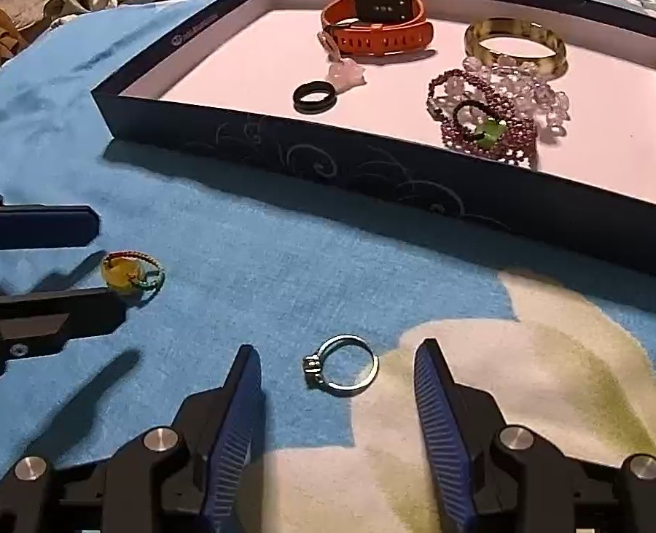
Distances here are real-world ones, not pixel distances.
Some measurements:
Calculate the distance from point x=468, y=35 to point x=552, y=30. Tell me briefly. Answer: Best guess: 6.3 cm.
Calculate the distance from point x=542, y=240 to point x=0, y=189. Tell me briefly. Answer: Best guess: 29.2 cm.
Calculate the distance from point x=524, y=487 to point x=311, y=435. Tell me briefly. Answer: Best guess: 6.7 cm.
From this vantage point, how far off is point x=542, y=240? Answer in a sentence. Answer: Point x=542, y=240 sits about 14.4 cm away.
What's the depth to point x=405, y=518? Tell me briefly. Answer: About 10.1 cm.
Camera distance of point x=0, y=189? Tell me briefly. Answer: 22.2 cm from the camera.
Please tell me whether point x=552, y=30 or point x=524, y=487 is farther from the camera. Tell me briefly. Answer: Looks like point x=552, y=30.
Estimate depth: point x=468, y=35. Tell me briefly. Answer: 22.3 cm.
